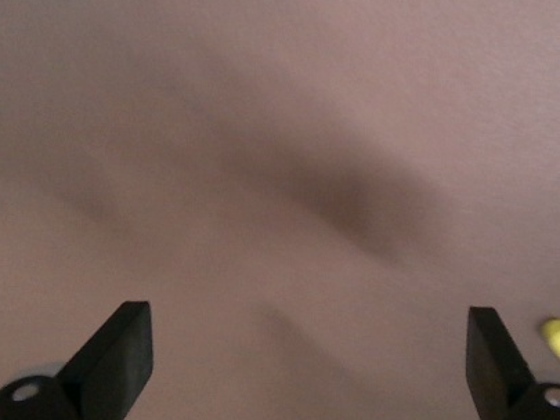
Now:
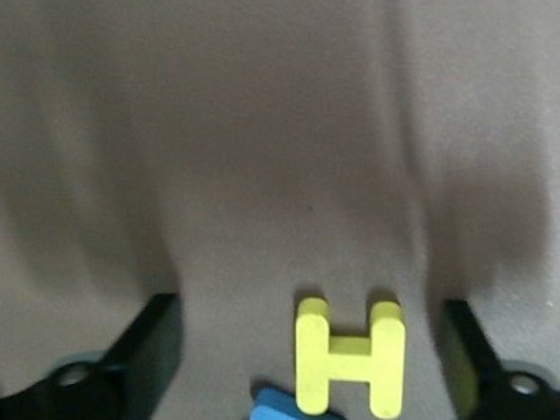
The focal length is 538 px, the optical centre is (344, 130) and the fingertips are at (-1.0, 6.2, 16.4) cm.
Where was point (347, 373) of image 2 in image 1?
out of view
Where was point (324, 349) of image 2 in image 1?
out of view
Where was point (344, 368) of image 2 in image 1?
out of view
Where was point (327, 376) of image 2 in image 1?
out of view
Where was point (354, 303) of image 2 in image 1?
out of view
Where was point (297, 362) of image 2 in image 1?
out of view
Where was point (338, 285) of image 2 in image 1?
[557, 302]
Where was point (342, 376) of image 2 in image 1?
out of view
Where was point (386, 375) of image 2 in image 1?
out of view
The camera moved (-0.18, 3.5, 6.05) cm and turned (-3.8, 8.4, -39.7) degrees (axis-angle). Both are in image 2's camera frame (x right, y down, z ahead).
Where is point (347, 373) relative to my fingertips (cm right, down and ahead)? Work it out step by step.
Match in image 1: out of view, so can't triangulate
Depth ~ 14.6 cm
Right of the camera = (x - centre x) * depth / focal length = (347 - 344) * 14.6 / 538 = 0.1 cm
Down from the camera = (y - centre y) * depth / focal length = (373 - 130) * 14.6 / 538 = 6.6 cm
From the fingertips = (right, down, depth) - fingertips = (0.1, 6.6, 14.6) - (-1.0, 6.2, 16.4) = (1.1, 0.4, -1.8) cm
If I closed now, would that point be between the fingertips? yes
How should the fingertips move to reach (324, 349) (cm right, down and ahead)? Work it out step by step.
Match in image 1: out of view, so can't triangulate
Depth ~ 14.4 cm
Right of the camera = (x - centre x) * depth / focal length = (324 - 344) * 14.4 / 538 = -0.5 cm
Down from the camera = (y - centre y) * depth / focal length = (349 - 130) * 14.4 / 538 = 5.9 cm
From the fingertips = (right, down, depth) - fingertips = (-0.5, 5.9, 14.4) - (-1.0, 6.2, 16.4) = (0.5, -0.3, -2.0) cm
If I closed now, would that point be between the fingertips? yes
